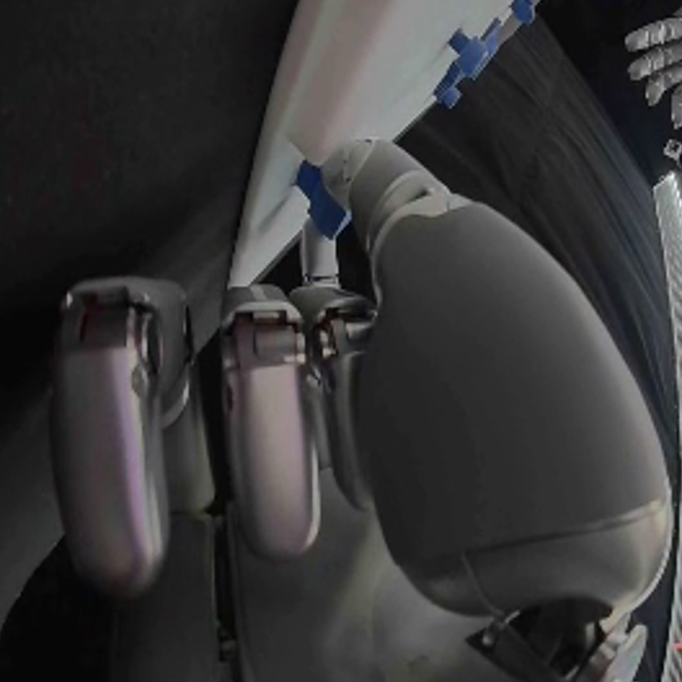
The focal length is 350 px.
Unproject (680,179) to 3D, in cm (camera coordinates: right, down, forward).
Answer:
(292.7, -98.9, 191.6)

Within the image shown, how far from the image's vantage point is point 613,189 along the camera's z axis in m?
1.530

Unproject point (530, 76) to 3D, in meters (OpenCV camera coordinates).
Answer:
(0.970, -1.084, 1.389)

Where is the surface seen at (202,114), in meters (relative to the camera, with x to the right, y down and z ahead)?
(-0.033, -0.039, 0.069)

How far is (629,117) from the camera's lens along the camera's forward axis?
202.4 cm

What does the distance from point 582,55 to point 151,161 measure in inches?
125.92

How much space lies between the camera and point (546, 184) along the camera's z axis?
3.719 ft

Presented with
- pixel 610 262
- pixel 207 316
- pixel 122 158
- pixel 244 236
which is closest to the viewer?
pixel 122 158

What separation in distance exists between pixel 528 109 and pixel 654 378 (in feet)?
3.927

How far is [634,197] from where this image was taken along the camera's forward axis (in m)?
1.733

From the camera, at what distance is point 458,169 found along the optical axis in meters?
0.902

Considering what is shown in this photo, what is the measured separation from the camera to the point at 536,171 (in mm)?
1124

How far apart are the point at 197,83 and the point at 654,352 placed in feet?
6.443

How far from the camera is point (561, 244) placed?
1074 mm

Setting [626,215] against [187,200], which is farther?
[626,215]

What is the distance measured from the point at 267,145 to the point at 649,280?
7.347ft

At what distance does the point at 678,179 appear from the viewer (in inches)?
76.71

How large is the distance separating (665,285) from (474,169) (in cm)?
179.1

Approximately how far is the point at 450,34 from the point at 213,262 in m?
0.124

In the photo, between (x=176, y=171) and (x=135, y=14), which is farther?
(x=176, y=171)

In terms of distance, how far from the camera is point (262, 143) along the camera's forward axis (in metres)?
0.096

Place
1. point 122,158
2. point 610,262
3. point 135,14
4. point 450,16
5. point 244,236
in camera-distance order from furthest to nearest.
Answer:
point 610,262 > point 244,236 > point 450,16 > point 122,158 > point 135,14
